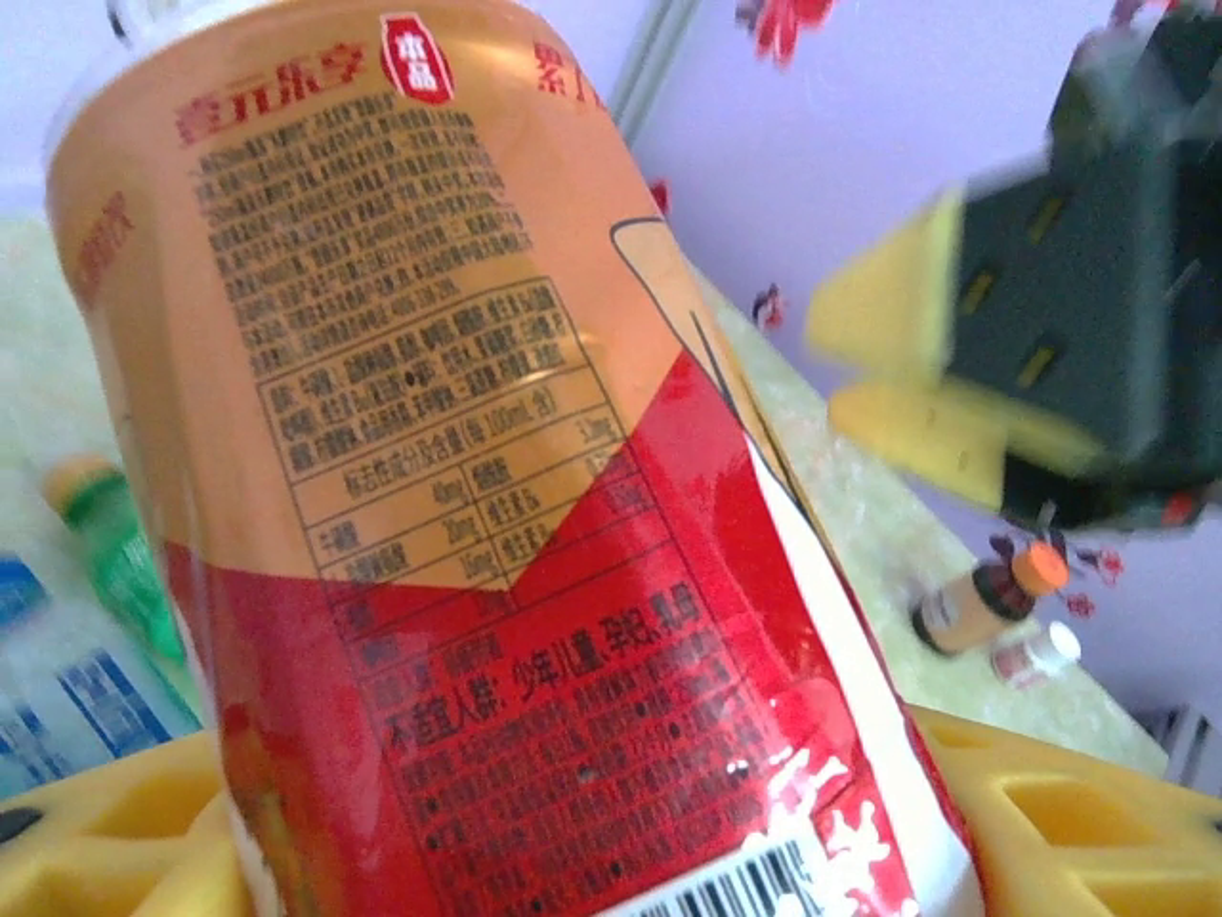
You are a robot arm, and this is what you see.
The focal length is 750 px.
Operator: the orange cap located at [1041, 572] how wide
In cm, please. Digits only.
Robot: 3.2
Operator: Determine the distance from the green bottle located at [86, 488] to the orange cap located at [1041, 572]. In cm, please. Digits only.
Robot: 50.9
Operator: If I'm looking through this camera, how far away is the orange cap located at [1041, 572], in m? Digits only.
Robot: 0.452
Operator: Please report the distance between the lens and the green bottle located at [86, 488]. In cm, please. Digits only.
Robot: 32.3
